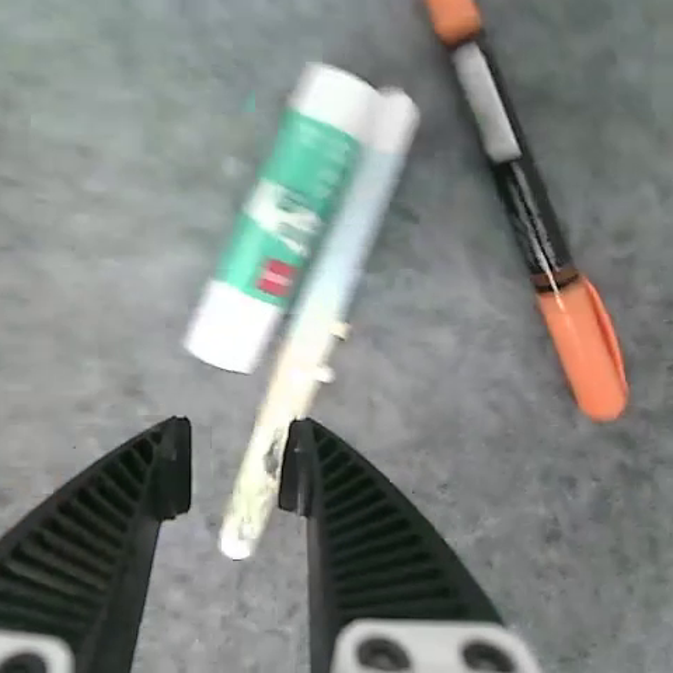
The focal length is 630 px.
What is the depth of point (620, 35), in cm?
17.1
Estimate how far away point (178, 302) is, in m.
0.190
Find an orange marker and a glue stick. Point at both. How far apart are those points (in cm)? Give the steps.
Orange marker: pixel (574, 311), depth ≈ 17.5 cm
Glue stick: pixel (283, 218), depth ≈ 16.8 cm
Gap in the image plane ≈ 8.4 cm
Depth gap = 17.5 - 16.8 = 0.7 cm
Total distance = √(gap in the image plane² + depth gap²) = √(8.4² + 0.7²) = 8.4 cm
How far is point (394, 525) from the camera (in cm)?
9.8
